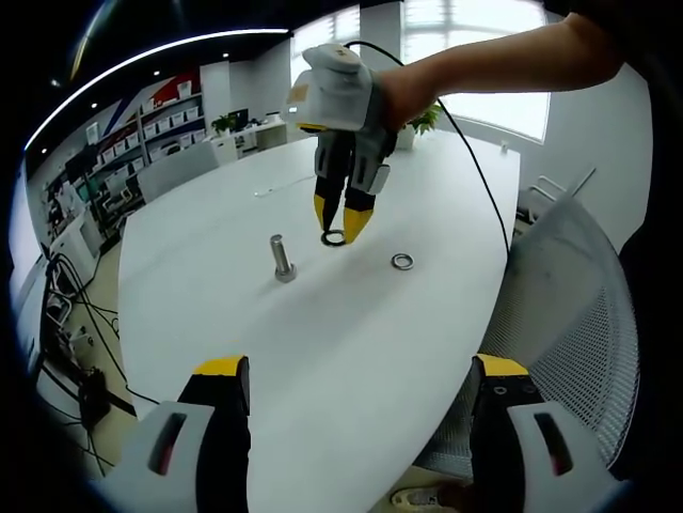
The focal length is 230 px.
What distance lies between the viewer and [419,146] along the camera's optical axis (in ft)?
3.335

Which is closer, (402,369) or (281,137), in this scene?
(402,369)

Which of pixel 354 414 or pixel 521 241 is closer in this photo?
pixel 354 414

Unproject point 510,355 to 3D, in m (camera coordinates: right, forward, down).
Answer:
(0.182, 0.199, 0.108)

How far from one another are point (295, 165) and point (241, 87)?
15.469ft

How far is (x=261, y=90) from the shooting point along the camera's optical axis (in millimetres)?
3495

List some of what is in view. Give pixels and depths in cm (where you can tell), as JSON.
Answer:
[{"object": "upright steel bolt", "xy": [282, 260], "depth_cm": 29.0}, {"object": "dark ring washer", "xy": [334, 236]}, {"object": "mesh chair", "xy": [576, 310]}]

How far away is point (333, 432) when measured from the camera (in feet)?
0.524

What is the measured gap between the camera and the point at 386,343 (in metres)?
0.234

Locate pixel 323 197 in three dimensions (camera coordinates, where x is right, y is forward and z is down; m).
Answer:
(-0.034, 0.251, -0.074)

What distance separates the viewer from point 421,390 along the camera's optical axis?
190mm

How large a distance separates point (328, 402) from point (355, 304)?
127mm

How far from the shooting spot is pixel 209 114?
3.099 m

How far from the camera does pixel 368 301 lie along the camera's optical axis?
279 millimetres

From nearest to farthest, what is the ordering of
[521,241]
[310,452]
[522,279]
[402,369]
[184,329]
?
[310,452] < [402,369] < [184,329] < [522,279] < [521,241]

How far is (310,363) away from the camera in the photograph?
0.215 m

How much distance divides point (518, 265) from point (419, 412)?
0.983 feet

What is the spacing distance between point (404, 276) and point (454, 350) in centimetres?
12.7
